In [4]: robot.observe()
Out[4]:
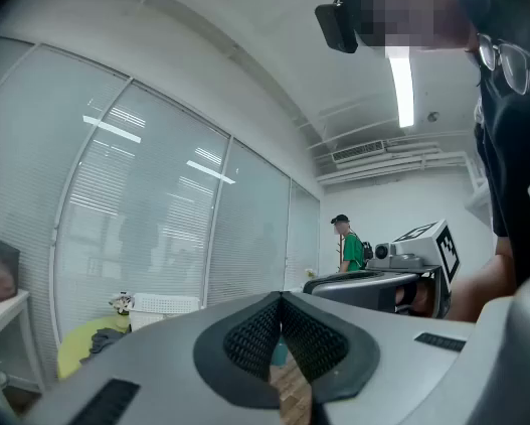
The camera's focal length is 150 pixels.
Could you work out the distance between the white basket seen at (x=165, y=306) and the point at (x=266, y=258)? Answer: 113 centimeters
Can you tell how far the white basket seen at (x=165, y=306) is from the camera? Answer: 69 centimeters
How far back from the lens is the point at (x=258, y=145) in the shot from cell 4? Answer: 180 centimeters
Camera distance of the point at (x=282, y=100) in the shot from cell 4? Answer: 219 centimeters
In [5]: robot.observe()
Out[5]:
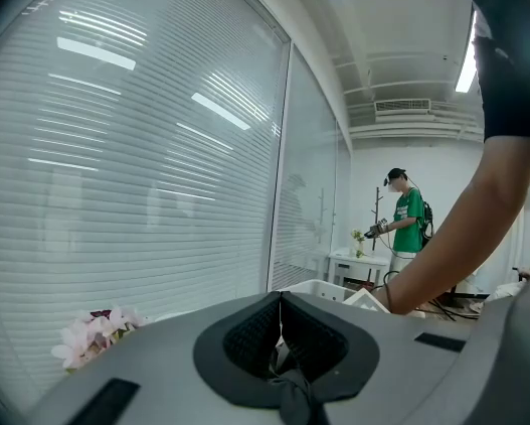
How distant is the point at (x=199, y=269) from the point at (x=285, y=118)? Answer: 79 centimeters
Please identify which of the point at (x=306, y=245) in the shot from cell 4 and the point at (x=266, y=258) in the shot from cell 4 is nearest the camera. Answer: the point at (x=266, y=258) in the shot from cell 4
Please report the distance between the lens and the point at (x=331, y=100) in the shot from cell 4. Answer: 189 centimeters
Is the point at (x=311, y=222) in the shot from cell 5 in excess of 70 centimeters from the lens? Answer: yes
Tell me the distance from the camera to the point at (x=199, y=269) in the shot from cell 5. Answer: 45 centimeters
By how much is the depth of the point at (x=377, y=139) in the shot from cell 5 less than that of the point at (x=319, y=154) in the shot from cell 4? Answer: 74 centimeters
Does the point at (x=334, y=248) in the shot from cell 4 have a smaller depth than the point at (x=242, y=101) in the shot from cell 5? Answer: no
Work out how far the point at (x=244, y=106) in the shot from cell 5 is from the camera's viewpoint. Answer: 53 centimeters
